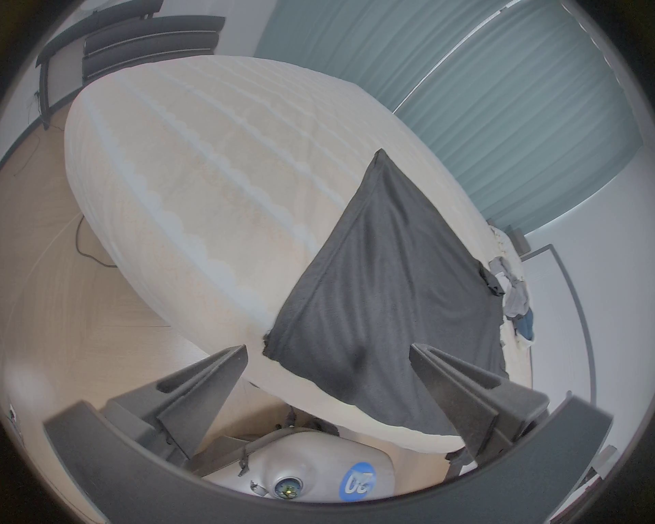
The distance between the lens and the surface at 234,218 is 13.2 cm.
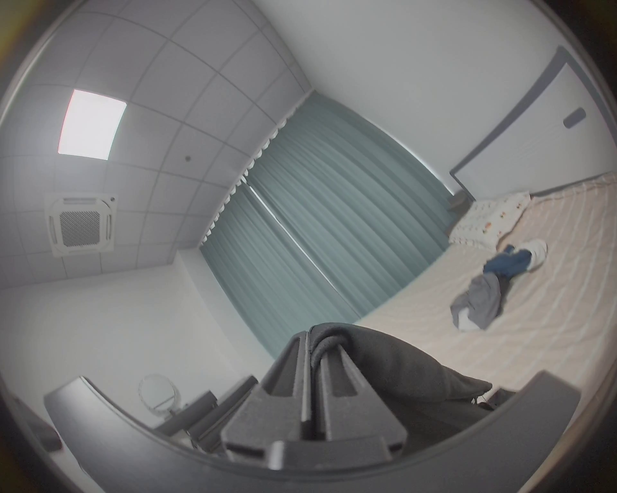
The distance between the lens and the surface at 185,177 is 171.0 cm.
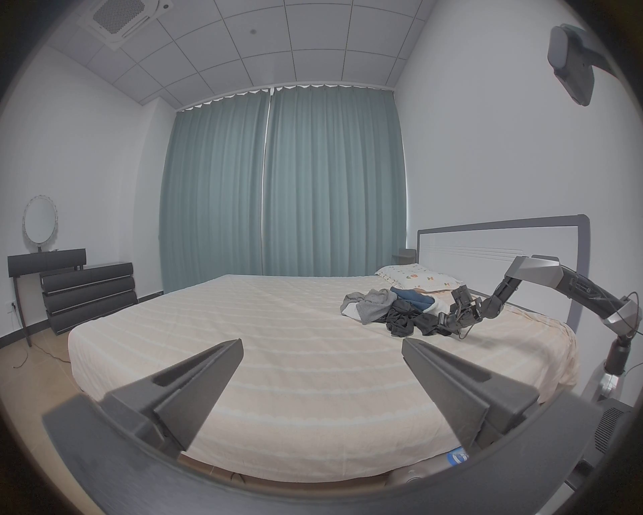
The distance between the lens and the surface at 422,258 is 154.0 cm.
